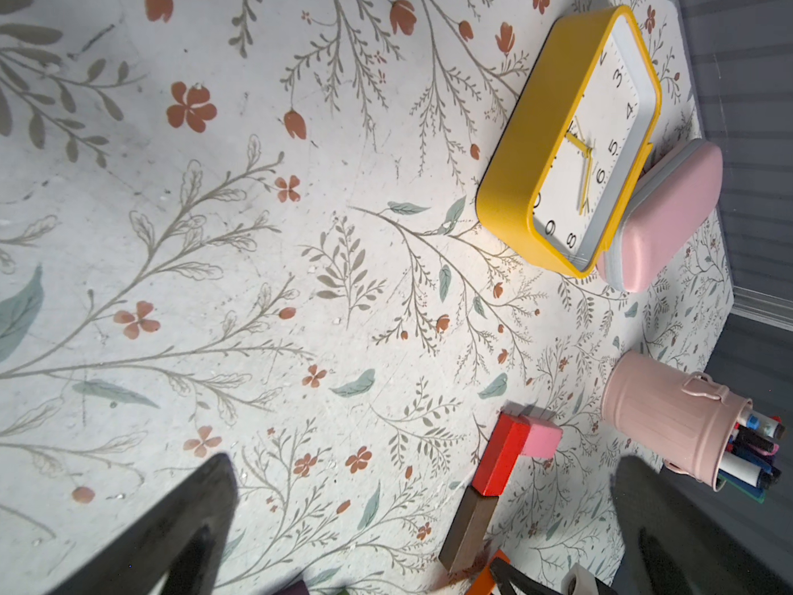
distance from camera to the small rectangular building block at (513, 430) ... 12.1 in
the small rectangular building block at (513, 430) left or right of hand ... right
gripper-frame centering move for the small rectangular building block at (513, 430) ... 2.7 in right / 6.5 in down
